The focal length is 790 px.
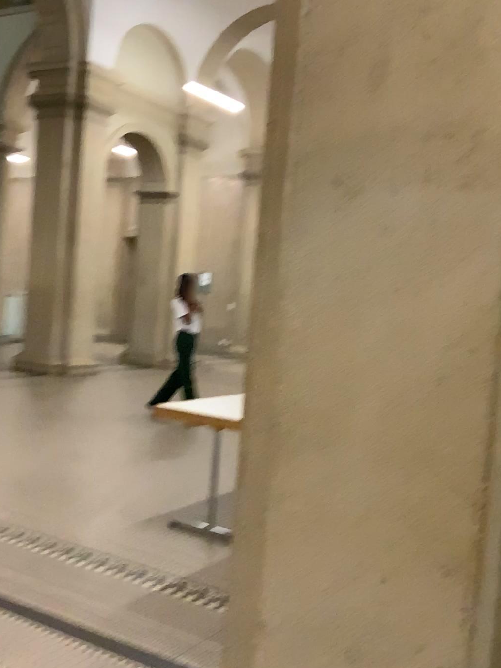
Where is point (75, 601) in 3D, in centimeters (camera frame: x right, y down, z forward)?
(-80, 122, 359)

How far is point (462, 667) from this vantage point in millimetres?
1757

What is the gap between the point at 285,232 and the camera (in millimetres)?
1979

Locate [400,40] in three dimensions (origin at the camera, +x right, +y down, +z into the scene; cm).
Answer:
(34, -67, 181)

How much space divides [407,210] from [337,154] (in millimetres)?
227

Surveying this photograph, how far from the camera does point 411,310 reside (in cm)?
180

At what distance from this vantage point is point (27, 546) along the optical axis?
14.0 feet

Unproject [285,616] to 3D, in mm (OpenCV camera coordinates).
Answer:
(87, 697, 1952)

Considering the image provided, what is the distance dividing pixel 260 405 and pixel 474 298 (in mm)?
606

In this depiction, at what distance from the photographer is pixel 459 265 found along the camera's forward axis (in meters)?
1.75

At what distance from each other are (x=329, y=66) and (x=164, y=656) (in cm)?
233

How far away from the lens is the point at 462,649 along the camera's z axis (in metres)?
1.75

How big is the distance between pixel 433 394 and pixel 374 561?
1.37 ft

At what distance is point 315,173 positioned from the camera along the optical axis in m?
1.92

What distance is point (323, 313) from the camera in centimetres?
191

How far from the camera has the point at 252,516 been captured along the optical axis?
6.82ft

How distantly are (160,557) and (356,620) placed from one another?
2539mm
